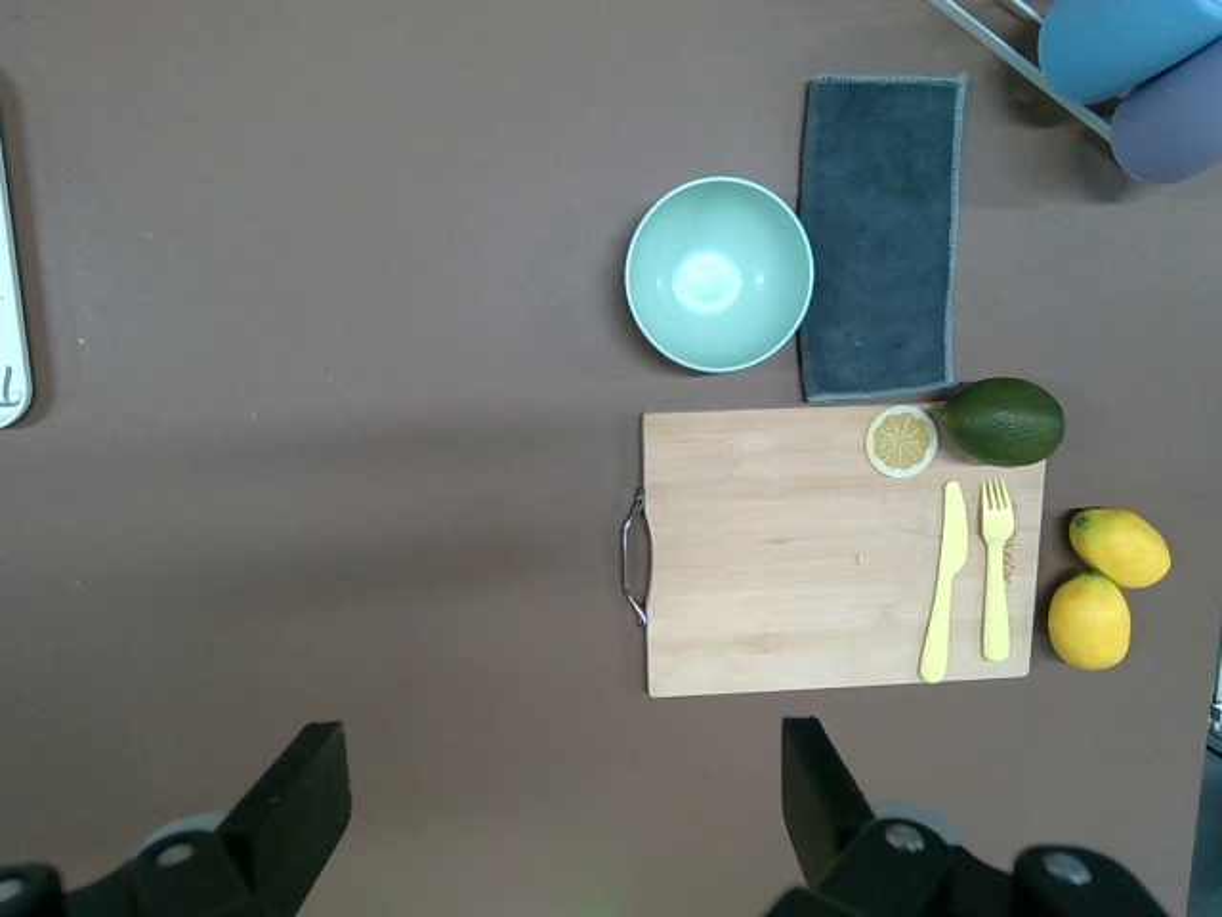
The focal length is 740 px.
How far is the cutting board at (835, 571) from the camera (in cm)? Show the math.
Actual size ≈ 23.5 cm
Endpoints: (830, 408), (840, 687)
Size in the image = sqrt((840 - 830)^2 + (687 - 408)^2) = 279 px
Depth = focal length * actual size / size in the image = 740 * 23.5 / 279 = 62.3 cm
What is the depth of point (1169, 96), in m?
0.466
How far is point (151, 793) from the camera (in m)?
0.610
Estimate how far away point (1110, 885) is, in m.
0.092
